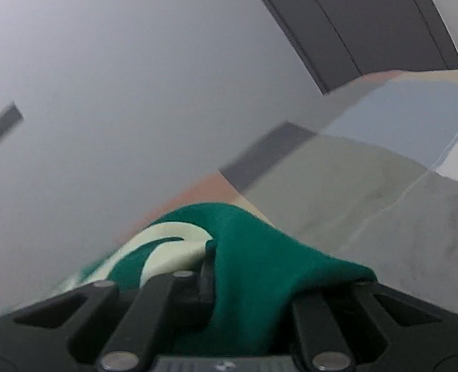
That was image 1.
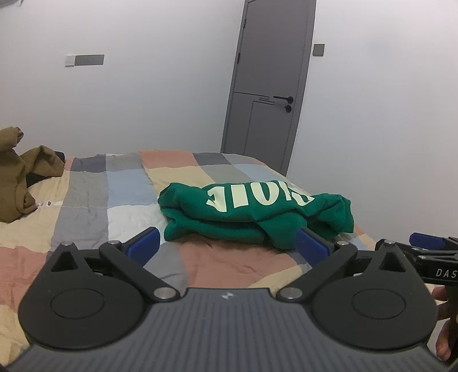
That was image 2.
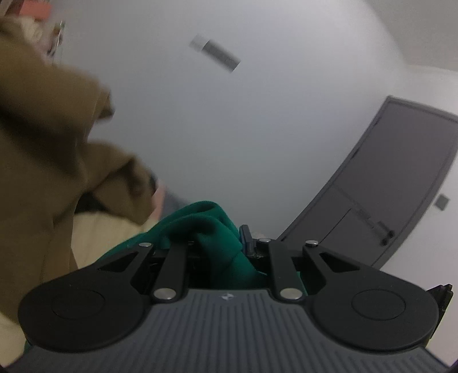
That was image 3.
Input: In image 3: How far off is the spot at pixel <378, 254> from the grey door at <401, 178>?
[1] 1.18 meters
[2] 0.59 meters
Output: [2] 0.59 meters
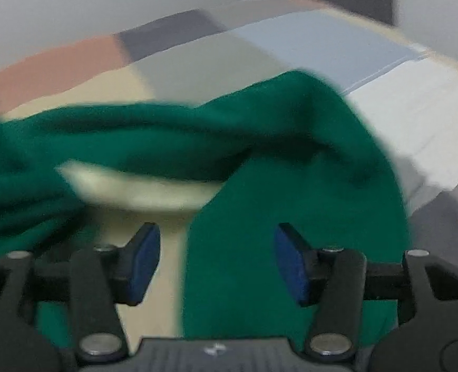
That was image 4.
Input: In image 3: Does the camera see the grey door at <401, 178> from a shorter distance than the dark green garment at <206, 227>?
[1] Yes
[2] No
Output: [2] No
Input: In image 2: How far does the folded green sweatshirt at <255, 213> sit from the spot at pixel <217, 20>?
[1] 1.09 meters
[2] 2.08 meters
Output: [2] 2.08 meters
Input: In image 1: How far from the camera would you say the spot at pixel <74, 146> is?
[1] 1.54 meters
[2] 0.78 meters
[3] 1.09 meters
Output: [1] 1.54 meters
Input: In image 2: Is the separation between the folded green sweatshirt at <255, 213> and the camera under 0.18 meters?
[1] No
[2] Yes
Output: [1] No
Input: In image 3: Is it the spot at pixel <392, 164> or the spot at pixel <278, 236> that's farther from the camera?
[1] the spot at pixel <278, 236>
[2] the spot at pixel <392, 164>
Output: [1] the spot at pixel <278, 236>
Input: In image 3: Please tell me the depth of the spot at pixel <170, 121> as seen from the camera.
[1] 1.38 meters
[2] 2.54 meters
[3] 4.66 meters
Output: [1] 1.38 meters
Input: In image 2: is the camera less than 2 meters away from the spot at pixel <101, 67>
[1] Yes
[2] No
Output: [1] Yes
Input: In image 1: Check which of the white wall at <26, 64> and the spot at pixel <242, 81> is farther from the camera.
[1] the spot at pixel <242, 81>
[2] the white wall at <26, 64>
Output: [1] the spot at pixel <242, 81>
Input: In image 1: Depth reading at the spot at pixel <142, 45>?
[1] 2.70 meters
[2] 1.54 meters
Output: [2] 1.54 meters
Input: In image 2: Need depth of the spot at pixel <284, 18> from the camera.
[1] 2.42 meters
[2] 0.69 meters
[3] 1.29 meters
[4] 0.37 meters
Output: [3] 1.29 meters
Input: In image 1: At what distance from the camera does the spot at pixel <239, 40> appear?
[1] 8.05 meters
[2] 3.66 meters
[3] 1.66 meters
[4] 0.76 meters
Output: [3] 1.66 meters
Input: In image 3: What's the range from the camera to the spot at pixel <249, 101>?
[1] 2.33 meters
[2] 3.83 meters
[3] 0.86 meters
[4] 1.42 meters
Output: [4] 1.42 meters
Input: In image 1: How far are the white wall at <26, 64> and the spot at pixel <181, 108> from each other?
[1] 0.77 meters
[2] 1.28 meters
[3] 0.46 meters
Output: [1] 0.77 meters
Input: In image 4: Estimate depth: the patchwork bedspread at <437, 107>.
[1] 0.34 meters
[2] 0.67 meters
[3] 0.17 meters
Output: [1] 0.34 meters
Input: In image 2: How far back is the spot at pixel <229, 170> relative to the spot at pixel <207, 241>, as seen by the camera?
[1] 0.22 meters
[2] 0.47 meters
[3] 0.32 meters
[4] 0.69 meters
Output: [2] 0.47 meters
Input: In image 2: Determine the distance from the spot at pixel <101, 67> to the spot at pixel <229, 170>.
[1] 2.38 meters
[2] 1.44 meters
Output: [2] 1.44 meters
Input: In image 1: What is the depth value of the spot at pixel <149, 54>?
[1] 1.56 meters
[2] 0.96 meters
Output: [1] 1.56 meters
